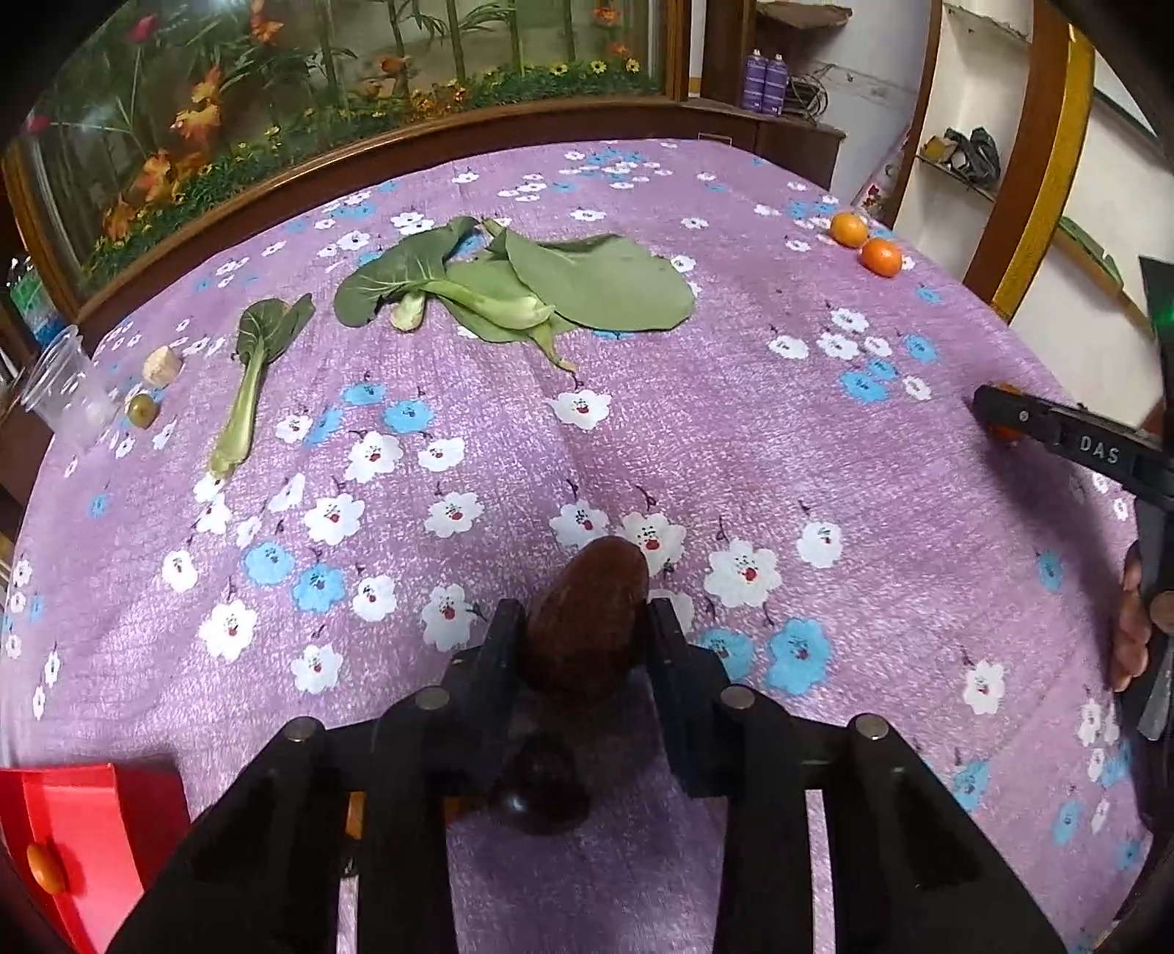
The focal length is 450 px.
Q: Is the width of the brown fruit at (577, 654) too great for fingers that open to 0.47 inches? (Y/N)
A: Y.
Q: Express, in the camera's frame, the shift needed to bring the dark fruit at (540, 796) to the location of the brown fruit at (577, 654): left/right, up/down, forward/back. In inches, please.
A: right 0.3, up 1.3 and forward 0.6
